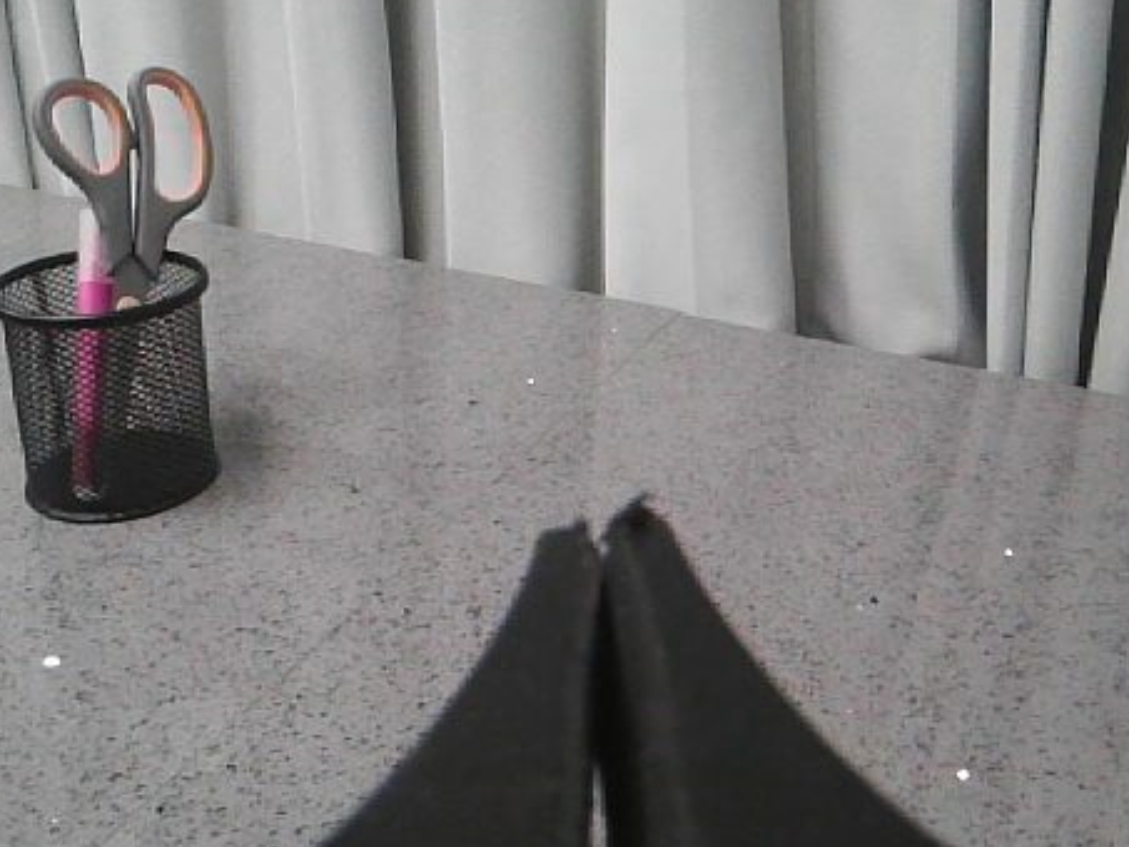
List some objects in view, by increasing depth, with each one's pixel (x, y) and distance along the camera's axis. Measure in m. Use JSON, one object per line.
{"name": "pink pen", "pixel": [95, 287], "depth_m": 0.547}
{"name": "gray scissors", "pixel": [135, 220], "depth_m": 0.557}

